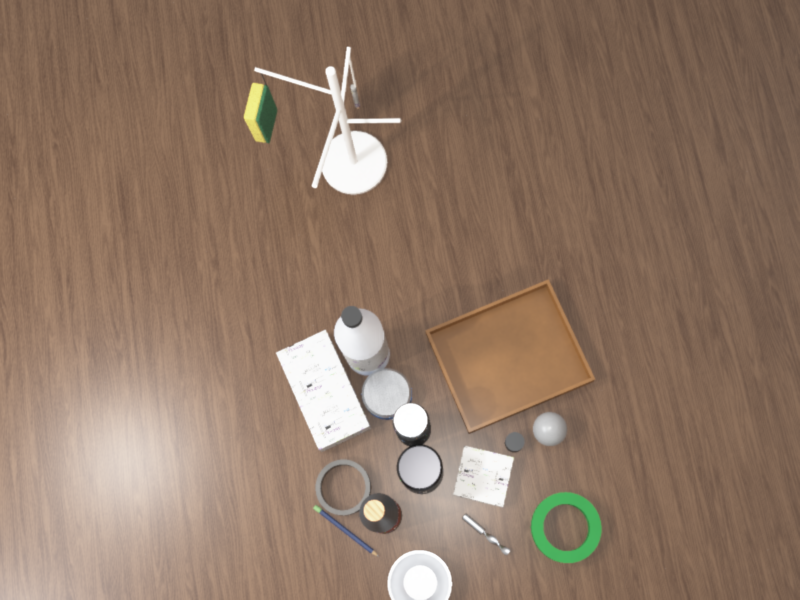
> I'm trying to tell which is farther from the camera, the sponge near column 261, row 113 or point column 171, row 182.
A. point column 171, row 182 B. the sponge near column 261, row 113
A
> I'm trying to tell which is farther from the camera, the bottle near column 380, row 513 or point column 201, row 295.
A. the bottle near column 380, row 513 B. point column 201, row 295
B
> How far do you reckon the cap near column 514, row 442 is from the bottle near column 380, row 513?
A. 0.16 m B. 0.32 m
B
